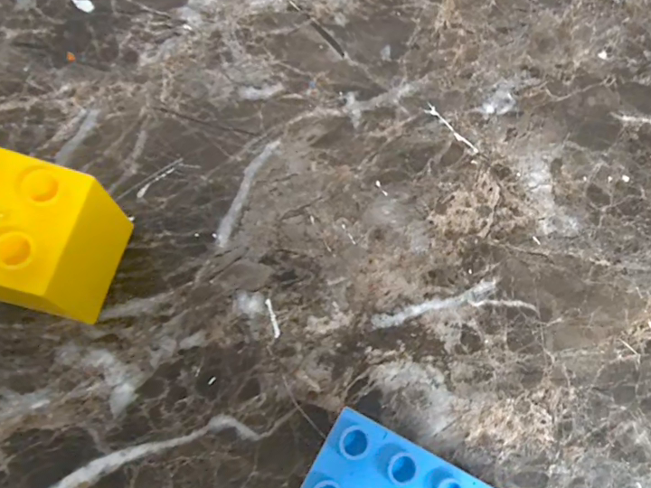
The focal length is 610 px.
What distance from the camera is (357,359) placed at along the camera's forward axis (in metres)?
0.21

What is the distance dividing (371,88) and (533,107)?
0.213 feet

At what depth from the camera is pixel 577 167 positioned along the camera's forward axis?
230 millimetres

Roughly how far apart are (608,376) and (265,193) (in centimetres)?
13.9

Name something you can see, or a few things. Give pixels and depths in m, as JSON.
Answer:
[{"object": "yellow brick", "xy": [13, 225], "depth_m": 0.181}]

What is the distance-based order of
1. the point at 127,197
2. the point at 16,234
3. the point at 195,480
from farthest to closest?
the point at 127,197, the point at 195,480, the point at 16,234

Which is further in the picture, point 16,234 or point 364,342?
point 364,342

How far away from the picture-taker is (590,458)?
0.653 ft

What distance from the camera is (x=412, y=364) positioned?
8.23 inches

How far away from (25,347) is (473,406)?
136 mm

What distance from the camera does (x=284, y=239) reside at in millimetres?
221

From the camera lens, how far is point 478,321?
0.699 ft

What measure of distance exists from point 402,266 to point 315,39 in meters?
0.09

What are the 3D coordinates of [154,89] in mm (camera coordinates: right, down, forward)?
(-53, -48, 235)

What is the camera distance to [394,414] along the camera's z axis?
0.672 feet

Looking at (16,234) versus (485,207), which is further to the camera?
(485,207)

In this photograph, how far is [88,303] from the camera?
0.668 ft

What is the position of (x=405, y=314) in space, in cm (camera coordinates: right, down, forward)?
(2.9, 2.3, 21.4)
